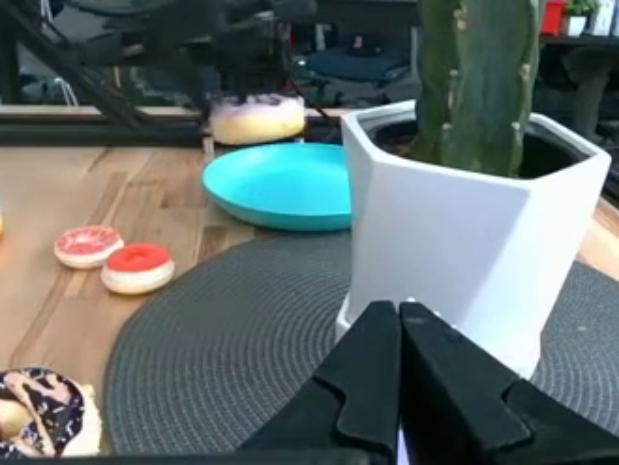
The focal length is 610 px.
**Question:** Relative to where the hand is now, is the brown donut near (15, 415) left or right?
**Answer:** Left

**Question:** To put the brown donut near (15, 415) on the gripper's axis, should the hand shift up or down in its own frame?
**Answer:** Down

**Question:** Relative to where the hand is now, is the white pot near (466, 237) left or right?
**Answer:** Right

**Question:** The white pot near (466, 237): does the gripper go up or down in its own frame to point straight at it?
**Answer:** Down

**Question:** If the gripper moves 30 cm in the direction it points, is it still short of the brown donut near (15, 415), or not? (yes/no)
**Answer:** No

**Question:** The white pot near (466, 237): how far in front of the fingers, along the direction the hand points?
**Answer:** 0.178 m

